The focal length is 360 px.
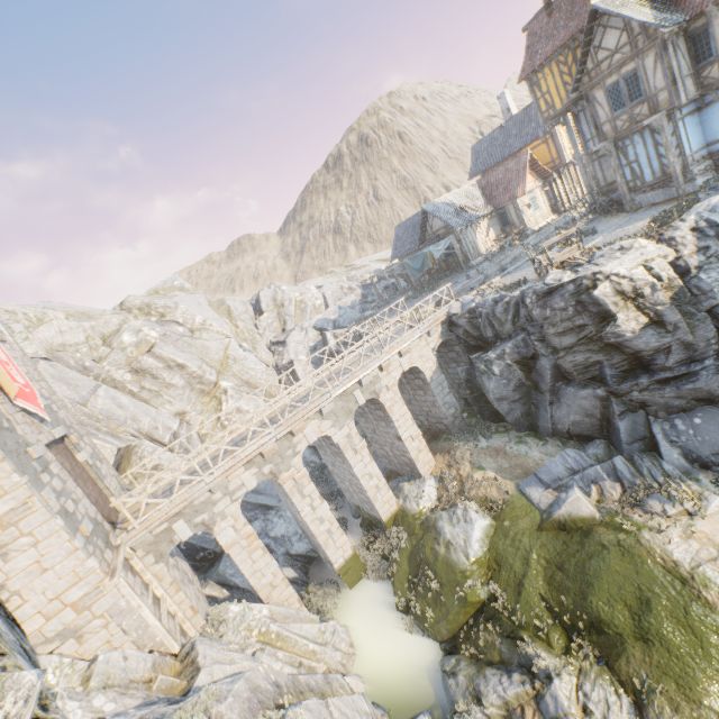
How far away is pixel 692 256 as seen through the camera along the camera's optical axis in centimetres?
1239

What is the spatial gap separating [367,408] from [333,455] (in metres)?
3.11

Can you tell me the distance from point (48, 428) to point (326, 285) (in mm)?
32355

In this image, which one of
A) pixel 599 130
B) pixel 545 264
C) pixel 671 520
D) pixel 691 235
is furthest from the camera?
pixel 599 130

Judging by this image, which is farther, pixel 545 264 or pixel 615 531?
pixel 545 264

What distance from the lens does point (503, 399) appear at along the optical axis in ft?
58.4

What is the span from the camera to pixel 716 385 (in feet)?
40.8

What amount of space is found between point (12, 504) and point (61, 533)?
1.34 m

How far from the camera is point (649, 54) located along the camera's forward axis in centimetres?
1642

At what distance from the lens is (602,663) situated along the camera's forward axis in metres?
9.51

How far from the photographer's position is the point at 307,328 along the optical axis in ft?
116

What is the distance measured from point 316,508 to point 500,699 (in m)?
8.73

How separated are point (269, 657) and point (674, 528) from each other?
44.2ft

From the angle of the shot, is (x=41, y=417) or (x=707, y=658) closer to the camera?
(x=707, y=658)

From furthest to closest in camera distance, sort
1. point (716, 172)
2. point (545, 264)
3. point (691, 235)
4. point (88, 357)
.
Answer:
point (88, 357), point (716, 172), point (545, 264), point (691, 235)

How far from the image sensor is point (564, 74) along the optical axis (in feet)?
70.0

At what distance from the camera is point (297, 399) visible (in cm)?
1816

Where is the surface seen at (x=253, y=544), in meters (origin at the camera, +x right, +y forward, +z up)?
(-4.25, 14.38, -7.39)

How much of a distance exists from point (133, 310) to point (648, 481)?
123ft

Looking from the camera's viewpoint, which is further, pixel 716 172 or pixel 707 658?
pixel 716 172

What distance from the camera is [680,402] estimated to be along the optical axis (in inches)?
520

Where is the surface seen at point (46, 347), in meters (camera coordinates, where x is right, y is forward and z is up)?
(-20.32, 23.34, 0.77)

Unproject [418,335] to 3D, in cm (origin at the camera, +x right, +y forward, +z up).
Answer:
(306, 1867, 125)
